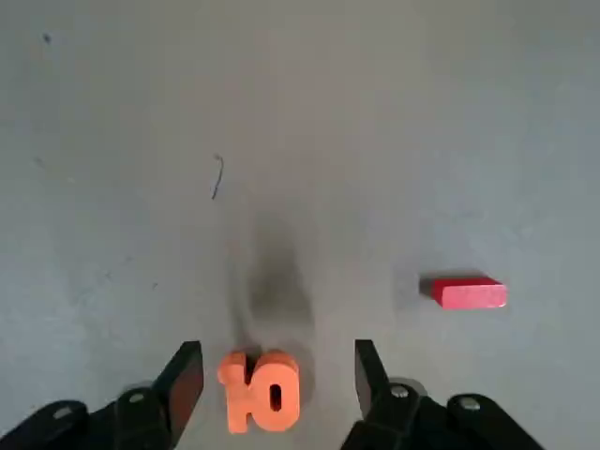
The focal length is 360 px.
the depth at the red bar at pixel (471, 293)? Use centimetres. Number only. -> 17.4
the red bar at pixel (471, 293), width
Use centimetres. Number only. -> 1.5
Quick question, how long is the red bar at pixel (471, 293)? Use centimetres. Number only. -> 3.4
